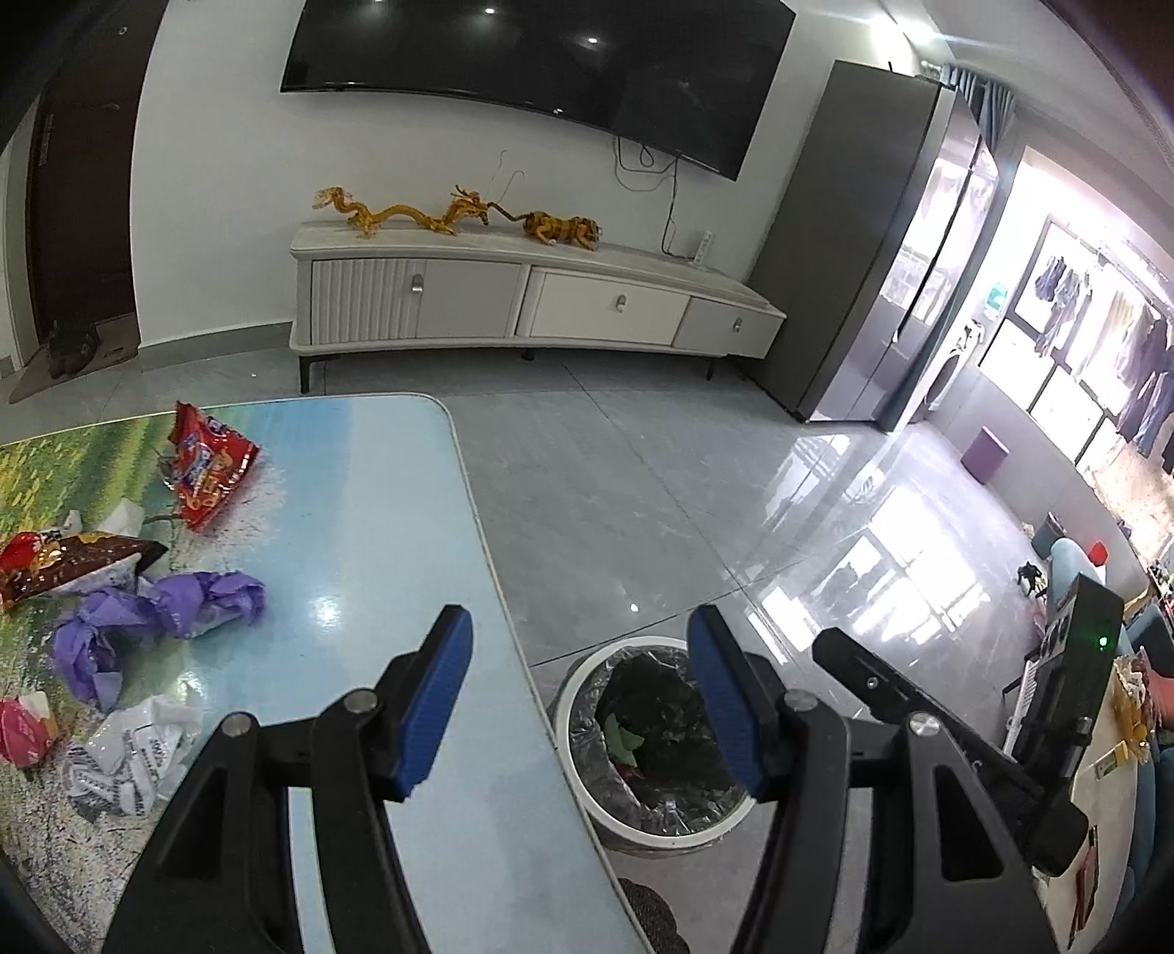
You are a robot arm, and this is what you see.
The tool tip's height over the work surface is 0.117 m.
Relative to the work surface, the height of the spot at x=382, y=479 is 0.000 m.
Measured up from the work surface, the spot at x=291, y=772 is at 0.137 m.
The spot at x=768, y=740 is 0.161 m above the work surface.
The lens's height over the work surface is 0.227 m.
